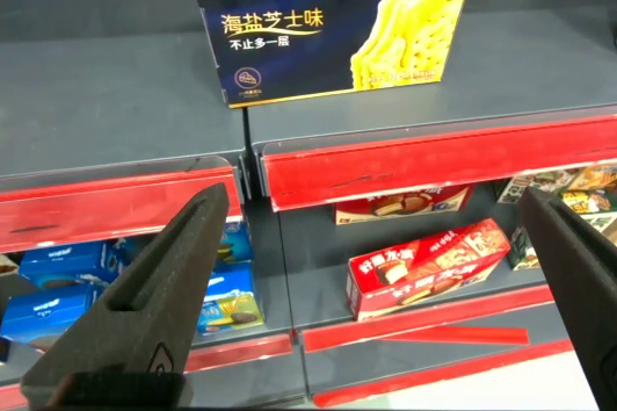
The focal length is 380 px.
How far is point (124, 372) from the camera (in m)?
0.062
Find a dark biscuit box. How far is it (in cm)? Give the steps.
Pixel: (327, 47)
Opposite edges: (212, 53), (448, 53)
Apparent size = 448 - 212 = 236 px
Actual size ~ 15.1 cm
Distance from the camera = focal length * actual size / apparent size = 380 * 15.1 / 236 = 24.3 cm
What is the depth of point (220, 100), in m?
0.284
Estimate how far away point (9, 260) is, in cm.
55.4
